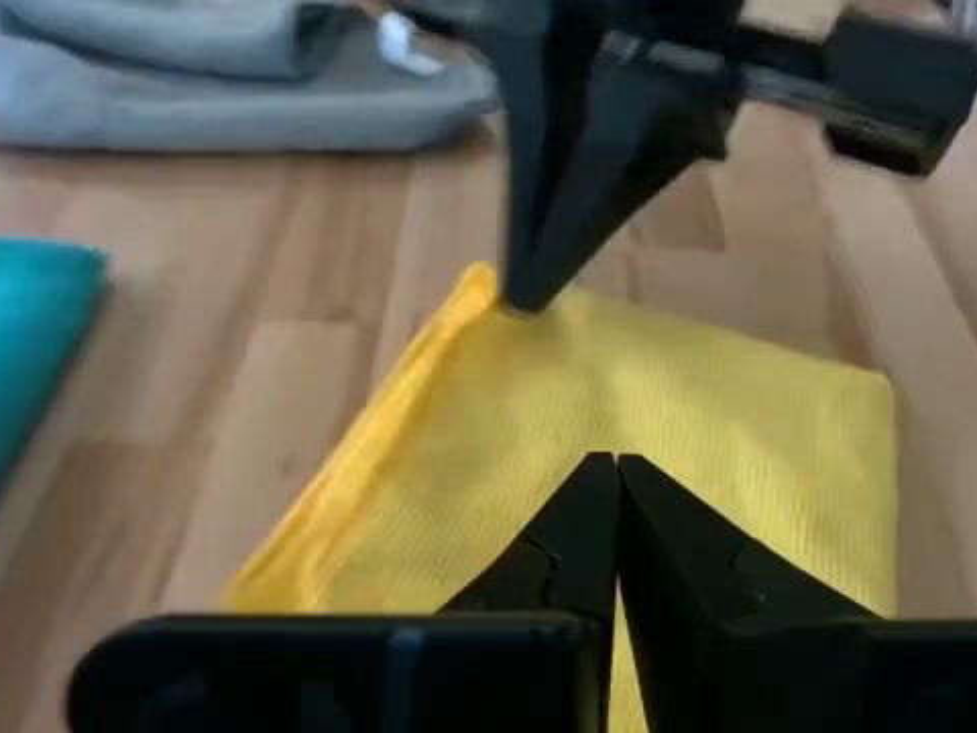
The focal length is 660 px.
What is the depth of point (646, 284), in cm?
25.0
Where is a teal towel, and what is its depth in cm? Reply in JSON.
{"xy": [3, 294], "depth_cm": 20.1}
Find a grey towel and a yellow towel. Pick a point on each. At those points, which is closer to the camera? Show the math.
Grey towel: pixel (102, 74), depth ≈ 27.6 cm
Yellow towel: pixel (513, 393), depth ≈ 20.8 cm
Depths: 20.8 < 27.6
Closer to the camera: yellow towel
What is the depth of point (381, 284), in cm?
24.1
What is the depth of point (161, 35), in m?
0.29
